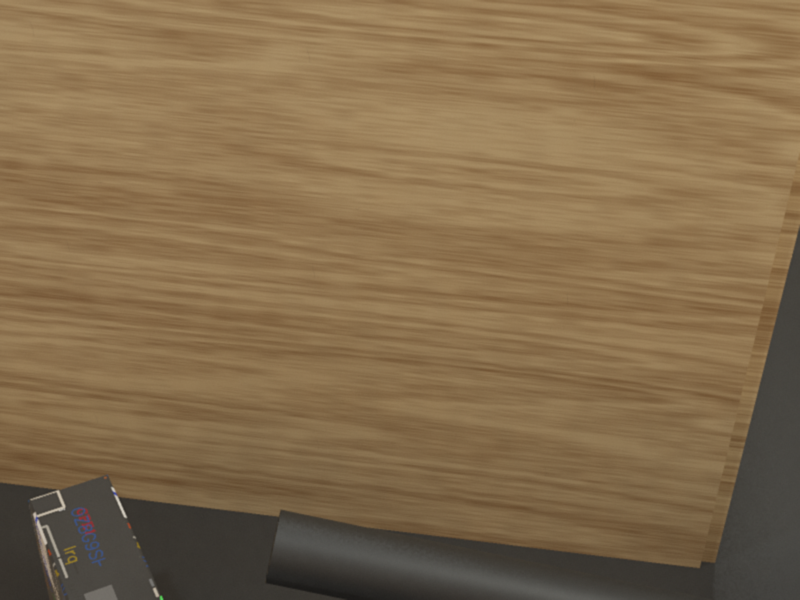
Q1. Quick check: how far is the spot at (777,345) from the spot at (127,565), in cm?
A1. About 32.4 cm apart.

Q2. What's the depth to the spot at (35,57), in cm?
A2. Close to 46.6 cm.

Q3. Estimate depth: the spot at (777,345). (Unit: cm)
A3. Maybe 67.5 cm.

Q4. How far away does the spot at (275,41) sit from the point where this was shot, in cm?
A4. 45.0 cm or so.

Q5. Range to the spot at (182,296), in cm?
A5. Estimated at 52.4 cm.

